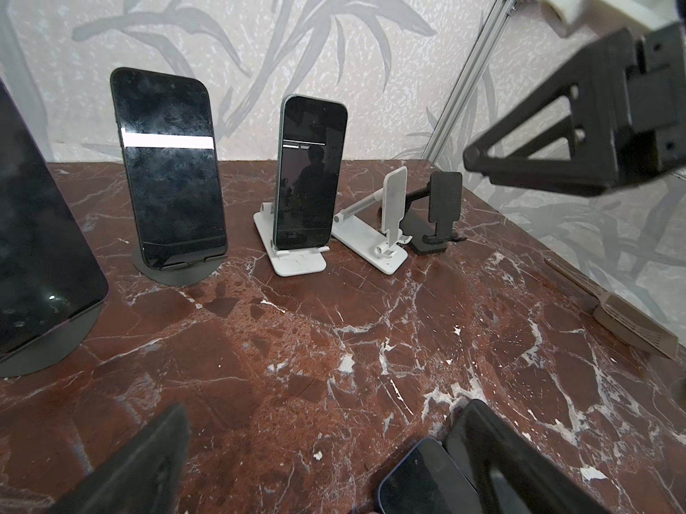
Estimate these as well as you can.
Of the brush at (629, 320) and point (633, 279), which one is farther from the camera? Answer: Point (633, 279) is the more distant one.
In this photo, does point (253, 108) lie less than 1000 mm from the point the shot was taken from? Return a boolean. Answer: true
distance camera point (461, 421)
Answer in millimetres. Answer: About 263 mm from the camera.
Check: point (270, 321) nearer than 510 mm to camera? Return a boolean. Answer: true
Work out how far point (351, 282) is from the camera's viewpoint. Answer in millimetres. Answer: Its depth is about 356 mm.
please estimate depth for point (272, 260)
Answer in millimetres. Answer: 328 mm, roughly.
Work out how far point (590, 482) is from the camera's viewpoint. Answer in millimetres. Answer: It's roughly 273 mm from the lens.
